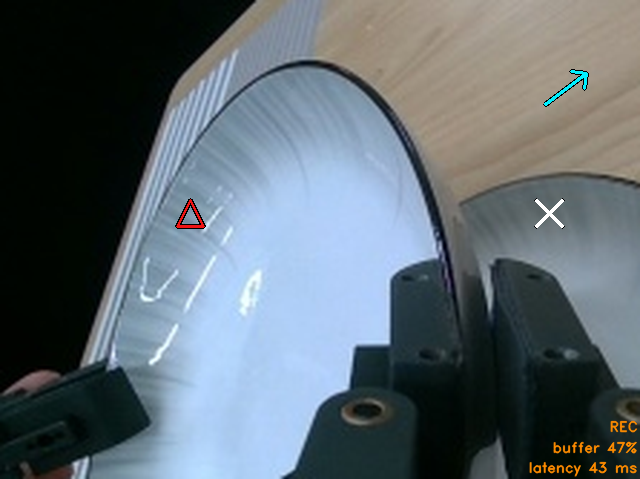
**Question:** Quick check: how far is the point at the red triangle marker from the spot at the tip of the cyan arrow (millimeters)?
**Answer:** Around 164 mm

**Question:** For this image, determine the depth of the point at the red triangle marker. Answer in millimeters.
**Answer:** Around 222 mm

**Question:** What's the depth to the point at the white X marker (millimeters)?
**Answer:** Around 194 mm

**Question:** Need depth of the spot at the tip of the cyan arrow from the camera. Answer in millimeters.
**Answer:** Around 244 mm

